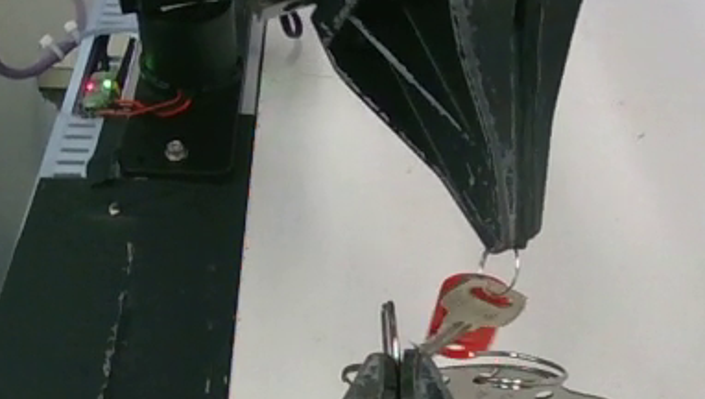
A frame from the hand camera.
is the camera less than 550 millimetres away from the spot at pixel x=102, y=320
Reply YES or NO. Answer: YES
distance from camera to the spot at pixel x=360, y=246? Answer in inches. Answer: 18.8 inches
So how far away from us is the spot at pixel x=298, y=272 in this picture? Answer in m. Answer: 0.462 metres
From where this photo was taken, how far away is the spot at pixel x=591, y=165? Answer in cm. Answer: 53.9 centimetres
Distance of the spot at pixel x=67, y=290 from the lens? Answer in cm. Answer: 44.4 centimetres
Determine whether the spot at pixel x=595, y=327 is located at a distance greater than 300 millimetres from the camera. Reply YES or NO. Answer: YES
